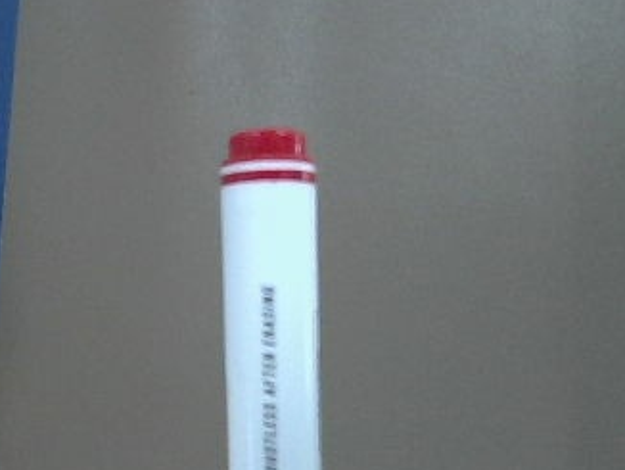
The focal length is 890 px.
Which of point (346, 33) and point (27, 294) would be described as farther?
point (346, 33)

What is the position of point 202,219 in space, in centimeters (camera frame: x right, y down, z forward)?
(-3.5, -0.5, 28.5)

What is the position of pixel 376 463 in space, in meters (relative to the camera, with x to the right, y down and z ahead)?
(0.021, 0.074, 0.287)

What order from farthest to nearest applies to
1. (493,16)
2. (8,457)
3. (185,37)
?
(493,16)
(185,37)
(8,457)

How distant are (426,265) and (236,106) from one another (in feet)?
0.27

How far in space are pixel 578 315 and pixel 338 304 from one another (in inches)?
3.20

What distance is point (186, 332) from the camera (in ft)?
0.92

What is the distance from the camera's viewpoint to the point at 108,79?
0.28m

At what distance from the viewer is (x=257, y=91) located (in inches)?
11.56

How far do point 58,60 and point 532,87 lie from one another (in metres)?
0.16

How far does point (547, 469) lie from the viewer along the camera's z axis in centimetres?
29.8

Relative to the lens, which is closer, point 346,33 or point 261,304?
point 261,304

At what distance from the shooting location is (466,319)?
0.980ft

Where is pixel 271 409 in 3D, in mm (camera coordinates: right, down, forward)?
(-6, 24, 120)

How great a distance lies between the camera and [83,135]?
28.0 centimetres

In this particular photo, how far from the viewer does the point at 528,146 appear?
31.1 cm

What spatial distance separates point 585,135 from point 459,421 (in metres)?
0.11

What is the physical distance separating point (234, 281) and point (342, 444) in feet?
0.58

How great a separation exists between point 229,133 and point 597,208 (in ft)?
0.41

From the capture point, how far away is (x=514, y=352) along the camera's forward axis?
301mm

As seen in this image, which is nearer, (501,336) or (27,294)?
(27,294)

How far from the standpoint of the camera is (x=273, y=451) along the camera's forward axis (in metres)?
0.12

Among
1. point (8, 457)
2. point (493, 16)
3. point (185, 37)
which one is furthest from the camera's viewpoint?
point (493, 16)
